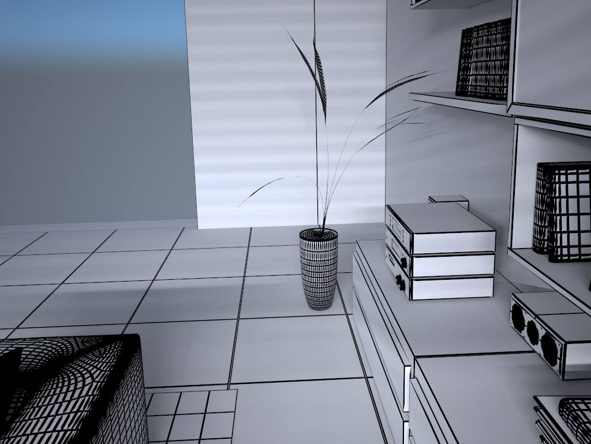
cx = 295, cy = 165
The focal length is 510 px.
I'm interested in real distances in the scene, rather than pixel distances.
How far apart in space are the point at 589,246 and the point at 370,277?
106cm

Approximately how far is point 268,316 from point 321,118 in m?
2.02

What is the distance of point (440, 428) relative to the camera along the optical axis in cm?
133

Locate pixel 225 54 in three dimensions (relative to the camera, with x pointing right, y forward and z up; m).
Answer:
(-0.58, 4.25, 0.92)

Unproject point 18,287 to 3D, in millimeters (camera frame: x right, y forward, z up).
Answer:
(-1808, 3317, -796)

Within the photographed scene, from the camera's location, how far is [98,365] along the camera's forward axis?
1.40m

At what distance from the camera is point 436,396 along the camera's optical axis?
1.39 meters

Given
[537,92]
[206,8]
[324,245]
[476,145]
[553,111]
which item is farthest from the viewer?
[206,8]

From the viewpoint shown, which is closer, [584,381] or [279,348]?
[584,381]

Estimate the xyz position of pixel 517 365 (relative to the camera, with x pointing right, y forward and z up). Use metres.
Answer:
(0.67, 1.52, -0.60)

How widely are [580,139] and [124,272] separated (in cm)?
300

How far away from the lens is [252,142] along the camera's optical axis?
439 cm

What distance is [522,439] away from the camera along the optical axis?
3.99ft

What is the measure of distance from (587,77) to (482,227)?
38.5 inches

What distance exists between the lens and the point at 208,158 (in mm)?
4397

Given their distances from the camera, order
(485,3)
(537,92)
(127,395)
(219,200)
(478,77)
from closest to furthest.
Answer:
(537,92) → (127,395) → (478,77) → (485,3) → (219,200)

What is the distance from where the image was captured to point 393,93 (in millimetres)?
4083

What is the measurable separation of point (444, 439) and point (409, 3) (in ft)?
9.60

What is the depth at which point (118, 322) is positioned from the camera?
2.81 m

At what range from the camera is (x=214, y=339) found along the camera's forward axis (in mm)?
2606

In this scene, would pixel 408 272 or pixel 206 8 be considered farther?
pixel 206 8

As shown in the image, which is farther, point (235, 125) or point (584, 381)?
point (235, 125)

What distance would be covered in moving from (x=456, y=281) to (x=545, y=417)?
81 cm
